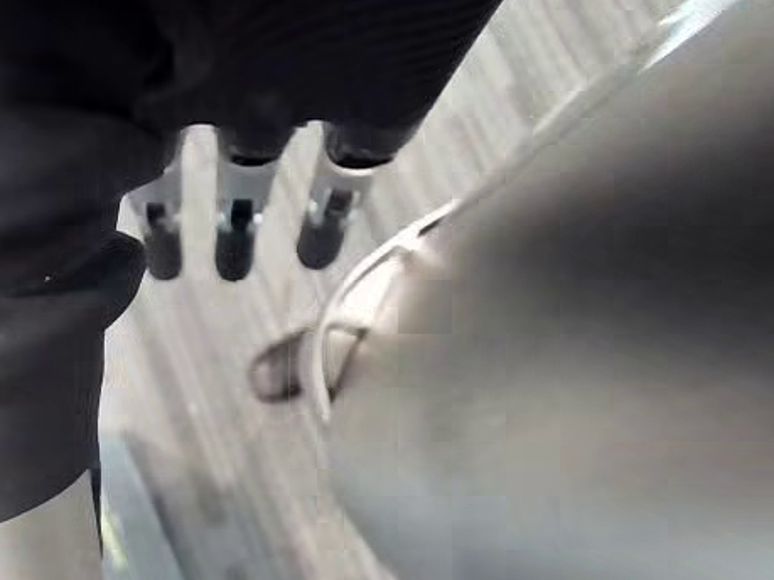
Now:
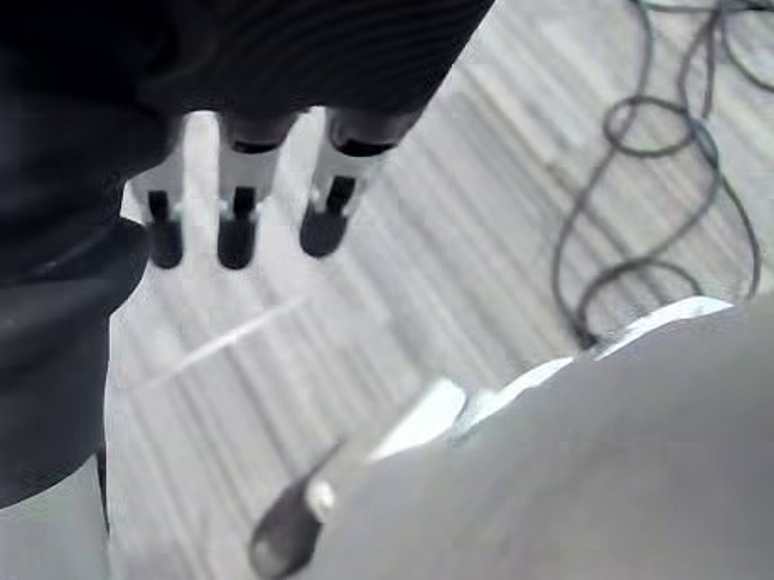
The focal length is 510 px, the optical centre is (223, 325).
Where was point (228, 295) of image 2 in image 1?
hidden
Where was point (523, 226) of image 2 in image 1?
out of view
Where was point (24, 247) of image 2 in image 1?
on the gripper
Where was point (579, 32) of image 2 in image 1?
out of view
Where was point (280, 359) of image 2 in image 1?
hidden
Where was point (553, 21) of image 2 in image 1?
out of view
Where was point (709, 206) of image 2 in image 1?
out of view
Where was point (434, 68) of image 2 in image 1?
on the gripper
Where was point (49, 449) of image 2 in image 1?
on the gripper
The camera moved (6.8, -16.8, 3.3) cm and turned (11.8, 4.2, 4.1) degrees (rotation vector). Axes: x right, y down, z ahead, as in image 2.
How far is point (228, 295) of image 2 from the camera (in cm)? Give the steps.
Match in image 1: hidden, so can't triangulate
Depth by eye ≈ 66.9 cm
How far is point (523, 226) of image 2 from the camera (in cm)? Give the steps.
Match in image 1: out of view, so can't triangulate
Depth by eye ≈ 70.8 cm
